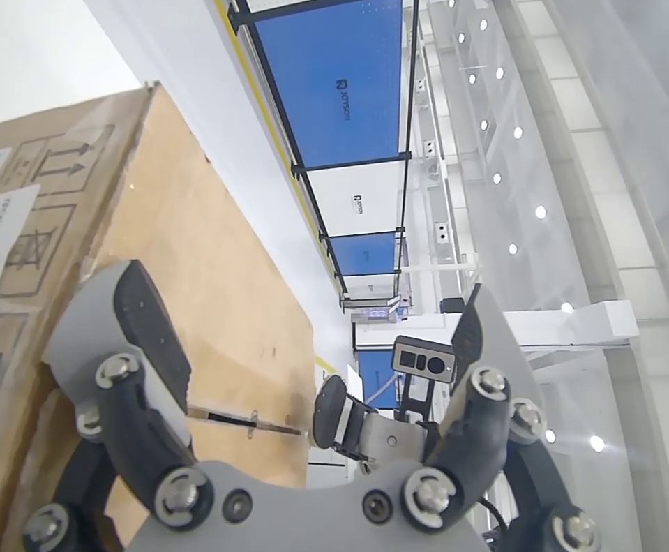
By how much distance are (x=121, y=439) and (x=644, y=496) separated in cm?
589.5

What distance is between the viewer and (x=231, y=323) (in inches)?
7.23

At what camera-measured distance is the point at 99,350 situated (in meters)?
0.076

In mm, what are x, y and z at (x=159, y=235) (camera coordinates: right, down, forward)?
(-68, -16, 124)

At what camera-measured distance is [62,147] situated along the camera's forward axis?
0.117m

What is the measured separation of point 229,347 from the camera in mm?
178

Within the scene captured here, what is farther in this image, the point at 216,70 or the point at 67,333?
the point at 216,70

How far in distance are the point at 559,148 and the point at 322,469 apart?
5354mm

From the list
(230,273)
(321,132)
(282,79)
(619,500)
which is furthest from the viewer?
(619,500)

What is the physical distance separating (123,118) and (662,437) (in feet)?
17.971

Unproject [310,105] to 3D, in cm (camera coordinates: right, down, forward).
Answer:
(-18.6, -135.3, 259.9)

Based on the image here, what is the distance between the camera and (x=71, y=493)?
6.6 centimetres

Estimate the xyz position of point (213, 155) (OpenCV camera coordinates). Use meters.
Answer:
(-0.669, -0.670, 1.789)

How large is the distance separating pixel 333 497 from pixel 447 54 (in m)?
8.424

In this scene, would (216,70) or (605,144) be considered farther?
(605,144)

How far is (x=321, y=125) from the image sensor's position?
2.788m

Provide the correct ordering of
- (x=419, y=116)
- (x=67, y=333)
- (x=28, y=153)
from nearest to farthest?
(x=67, y=333) < (x=28, y=153) < (x=419, y=116)

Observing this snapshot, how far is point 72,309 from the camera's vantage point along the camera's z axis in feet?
0.260

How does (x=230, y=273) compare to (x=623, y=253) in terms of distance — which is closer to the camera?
(x=230, y=273)

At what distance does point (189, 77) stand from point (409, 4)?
1.421 m

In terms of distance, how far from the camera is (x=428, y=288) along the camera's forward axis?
6.289 m

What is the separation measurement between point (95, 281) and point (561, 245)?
5.906 metres

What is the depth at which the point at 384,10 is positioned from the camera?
1.982 meters
